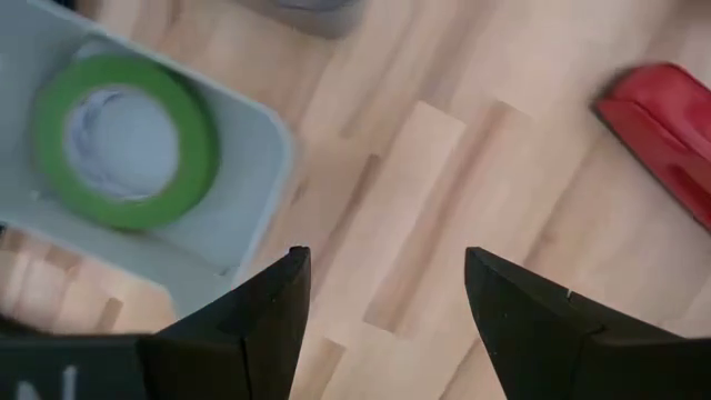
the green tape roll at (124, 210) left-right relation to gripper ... Left
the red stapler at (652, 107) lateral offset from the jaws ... 17.6 cm right
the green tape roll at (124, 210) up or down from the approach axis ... Down
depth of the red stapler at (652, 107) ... 22.6 cm
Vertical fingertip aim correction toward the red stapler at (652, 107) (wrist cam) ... Up
